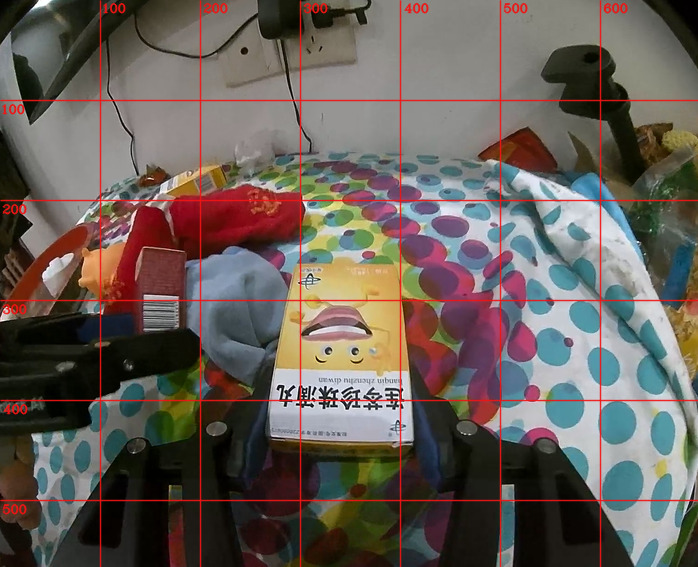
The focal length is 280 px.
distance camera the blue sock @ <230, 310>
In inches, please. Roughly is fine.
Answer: The blue sock @ <230, 310> sits about 5 inches away.
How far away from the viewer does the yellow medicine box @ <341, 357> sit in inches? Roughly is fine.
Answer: Its depth is about 4 inches.
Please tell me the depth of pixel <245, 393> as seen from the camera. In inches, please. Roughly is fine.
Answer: Close to 5 inches.
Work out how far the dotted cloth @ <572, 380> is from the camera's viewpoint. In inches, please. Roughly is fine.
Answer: Maybe 4 inches.
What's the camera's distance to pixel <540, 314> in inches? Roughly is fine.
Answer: It's roughly 5 inches from the lens.
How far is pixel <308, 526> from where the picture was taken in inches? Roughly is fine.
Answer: Pixel <308, 526> sits about 3 inches away.
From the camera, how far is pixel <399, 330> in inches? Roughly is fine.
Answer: Close to 4 inches.
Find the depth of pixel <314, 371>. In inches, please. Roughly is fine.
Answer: The camera is 4 inches from pixel <314, 371>.
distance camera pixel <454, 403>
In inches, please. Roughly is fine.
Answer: The camera is 4 inches from pixel <454, 403>.
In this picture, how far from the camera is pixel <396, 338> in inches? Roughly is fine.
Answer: Approximately 4 inches.
